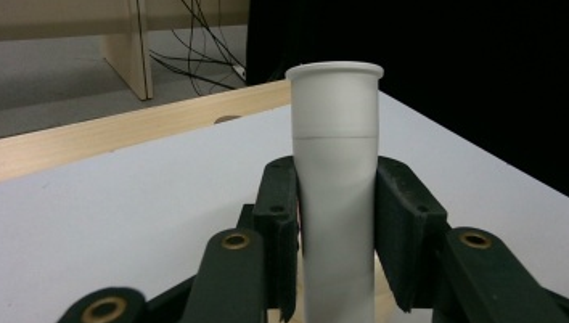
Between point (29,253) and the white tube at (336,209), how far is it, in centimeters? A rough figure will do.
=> ~26 centimeters
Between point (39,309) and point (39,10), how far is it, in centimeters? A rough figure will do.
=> ~149 centimeters
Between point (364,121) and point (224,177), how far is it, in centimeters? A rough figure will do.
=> ~28 centimeters
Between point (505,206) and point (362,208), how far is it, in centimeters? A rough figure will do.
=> ~37 centimeters
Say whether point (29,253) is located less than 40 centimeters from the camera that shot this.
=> yep
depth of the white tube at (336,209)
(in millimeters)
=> ~83 millimeters
